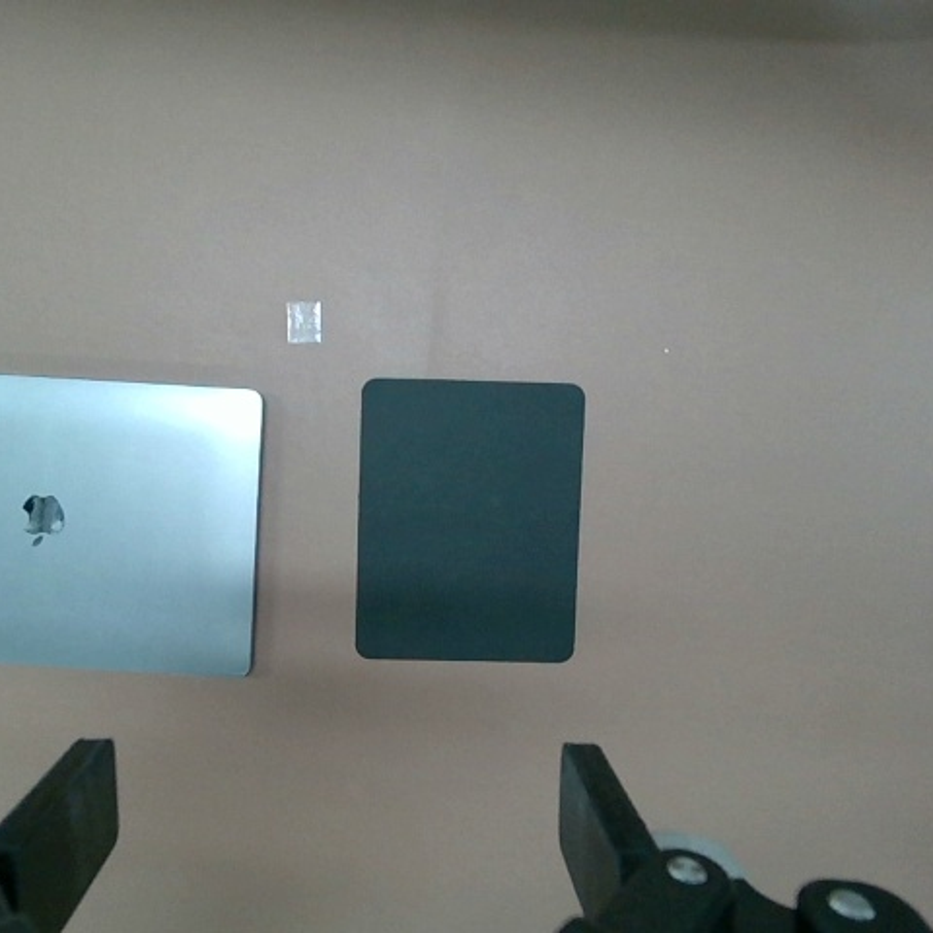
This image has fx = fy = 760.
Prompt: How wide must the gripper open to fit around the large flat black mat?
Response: roughly 16.2 centimeters

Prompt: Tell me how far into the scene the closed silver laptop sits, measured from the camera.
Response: roughly 54.4 centimeters

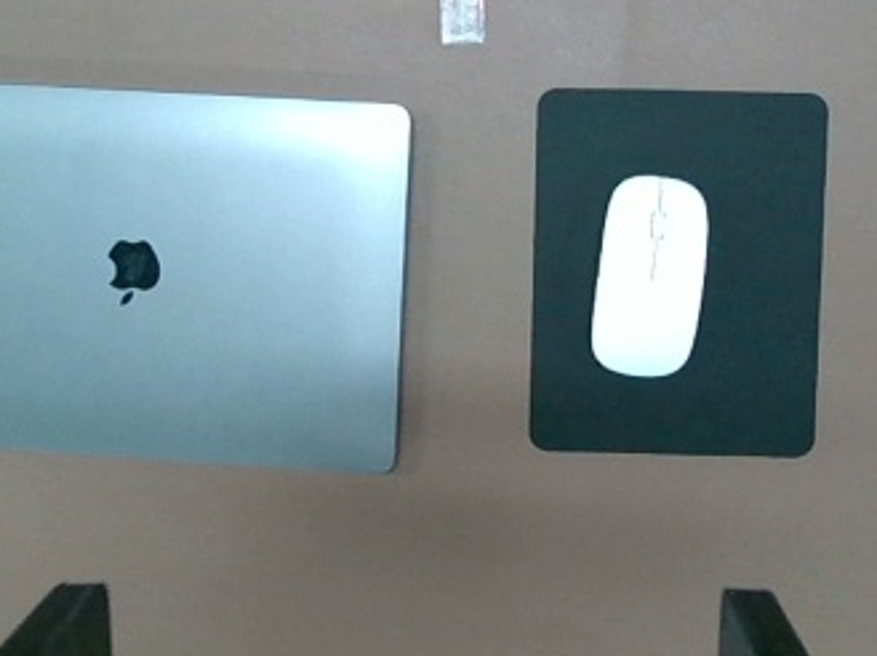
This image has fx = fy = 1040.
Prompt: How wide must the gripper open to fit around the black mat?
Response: roughly 16.5 centimeters

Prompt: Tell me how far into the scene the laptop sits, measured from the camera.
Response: roughly 59.0 centimeters

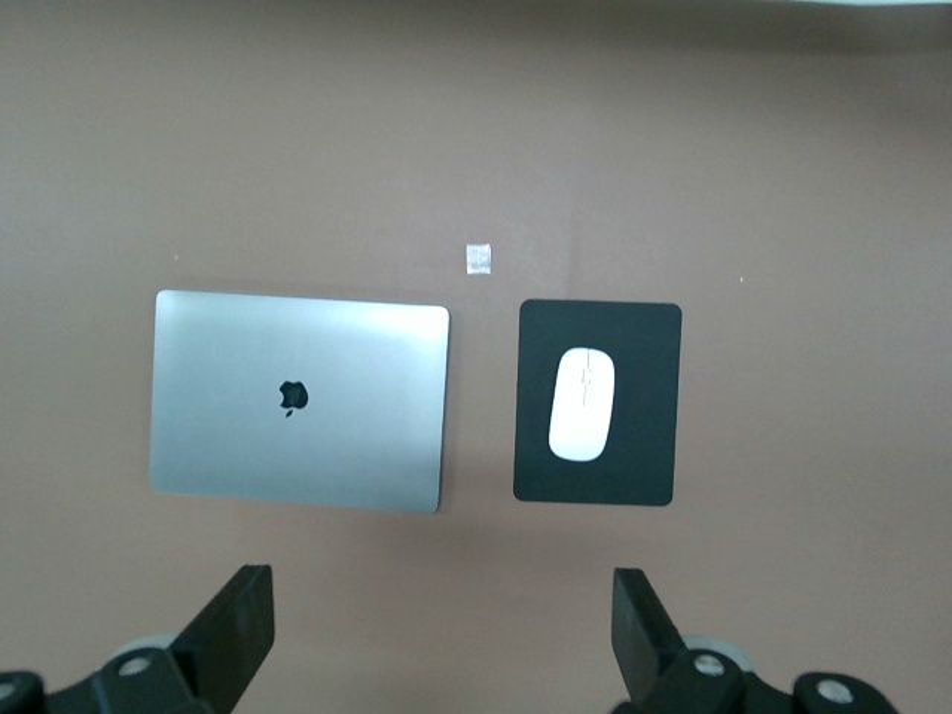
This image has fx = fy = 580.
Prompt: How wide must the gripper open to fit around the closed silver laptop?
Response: roughly 21.0 centimeters

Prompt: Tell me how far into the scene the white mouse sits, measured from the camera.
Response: roughly 58.7 centimeters

